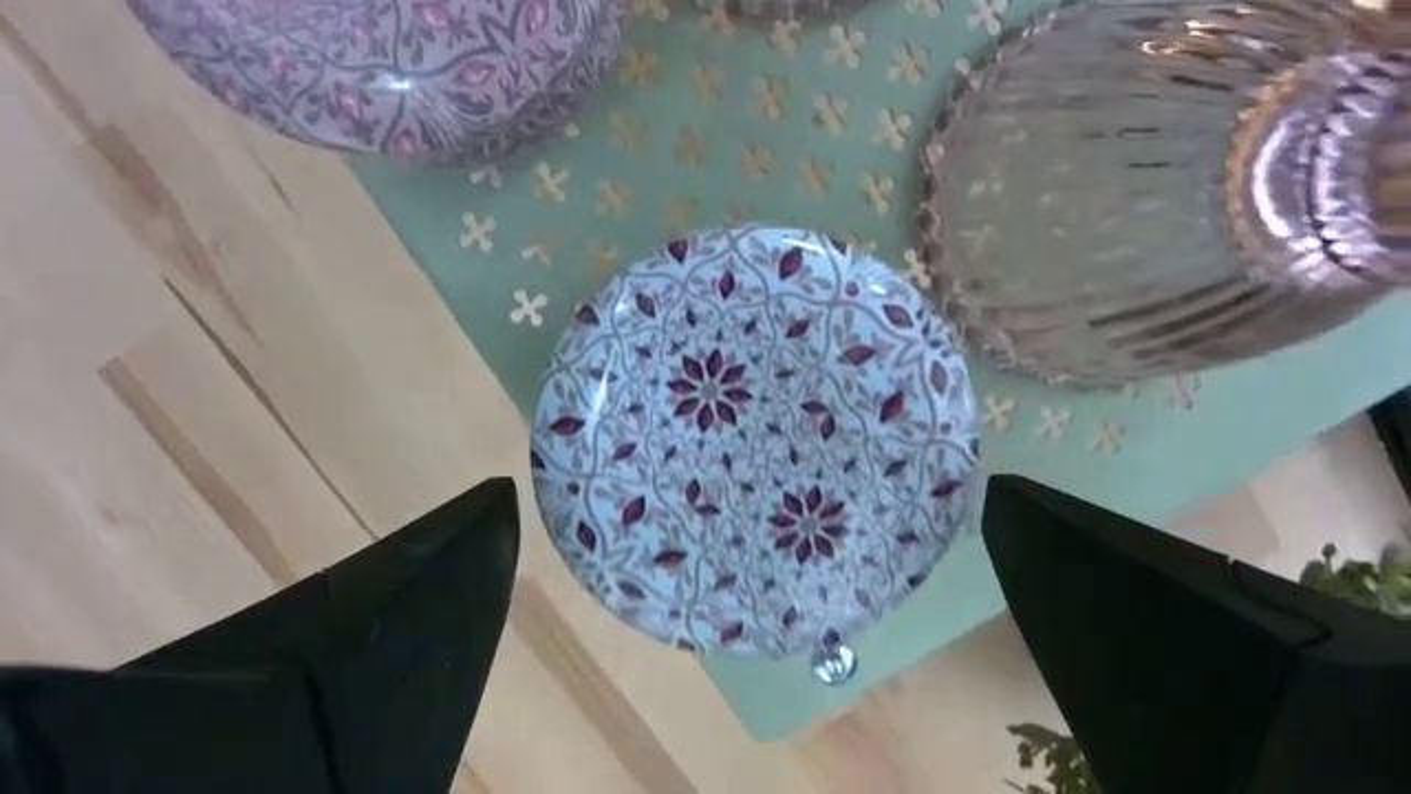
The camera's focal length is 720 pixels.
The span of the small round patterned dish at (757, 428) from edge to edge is 5.9 centimeters.
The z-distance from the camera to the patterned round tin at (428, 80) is 8.3 centimeters.
